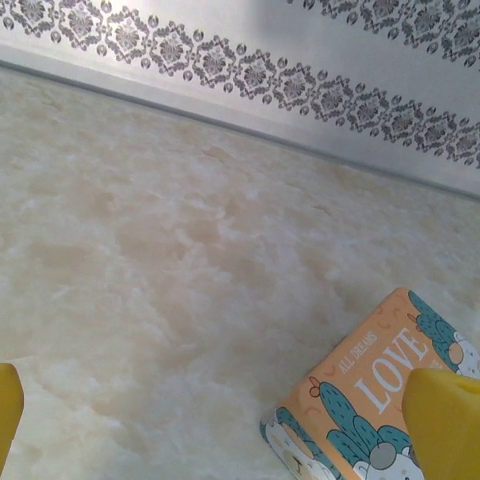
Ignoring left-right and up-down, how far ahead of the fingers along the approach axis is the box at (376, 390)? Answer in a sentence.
The forward offset of the box at (376, 390) from the gripper's fingertips along the gripper's axis is 135 mm.
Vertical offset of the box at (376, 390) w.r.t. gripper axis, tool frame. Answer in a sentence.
The up/down move of the end effector in its own frame that lines it up with the box at (376, 390) is 144 mm down.
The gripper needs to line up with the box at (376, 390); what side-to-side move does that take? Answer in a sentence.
Compared with the fingertips, the box at (376, 390) sits off to the side by 117 mm to the right.
